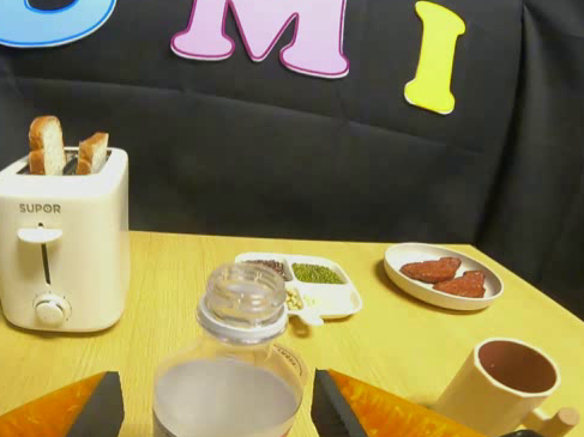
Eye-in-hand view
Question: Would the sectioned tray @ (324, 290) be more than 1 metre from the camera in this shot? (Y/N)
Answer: N.

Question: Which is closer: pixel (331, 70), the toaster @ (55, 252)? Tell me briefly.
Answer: Should be the toaster @ (55, 252).

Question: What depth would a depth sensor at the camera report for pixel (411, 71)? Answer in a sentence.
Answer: Its depth is about 0.814 metres.

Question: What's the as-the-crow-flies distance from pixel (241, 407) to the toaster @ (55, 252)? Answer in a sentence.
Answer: They're about 0.237 metres apart.

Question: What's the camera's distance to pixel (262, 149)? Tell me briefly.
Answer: Depth: 0.729 metres.

